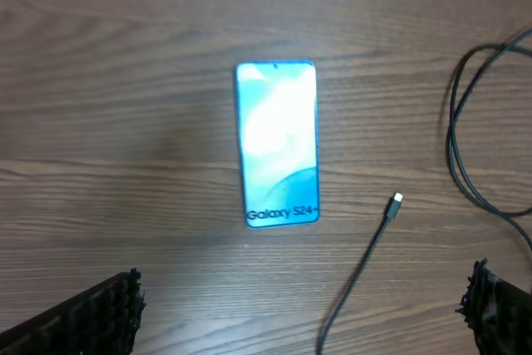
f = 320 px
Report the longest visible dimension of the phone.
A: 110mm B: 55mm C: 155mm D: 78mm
C

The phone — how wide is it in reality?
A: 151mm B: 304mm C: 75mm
C

